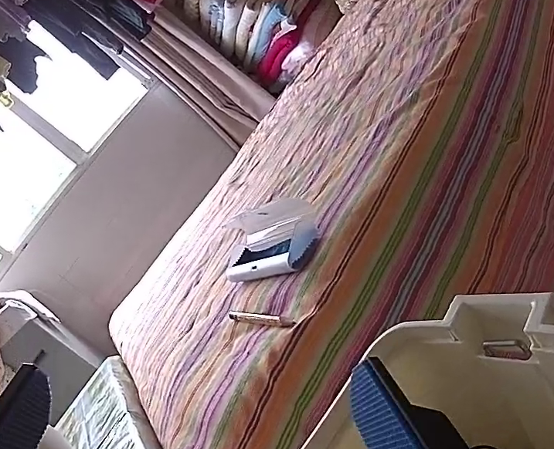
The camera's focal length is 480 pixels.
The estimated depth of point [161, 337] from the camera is 31.3 in.
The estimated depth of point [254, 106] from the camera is 115.1 in.
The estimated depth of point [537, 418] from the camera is 9.2 in.
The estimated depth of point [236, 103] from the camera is 116.5 in.
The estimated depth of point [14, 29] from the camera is 78.8 in.
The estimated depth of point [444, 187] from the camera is 18.0 in.
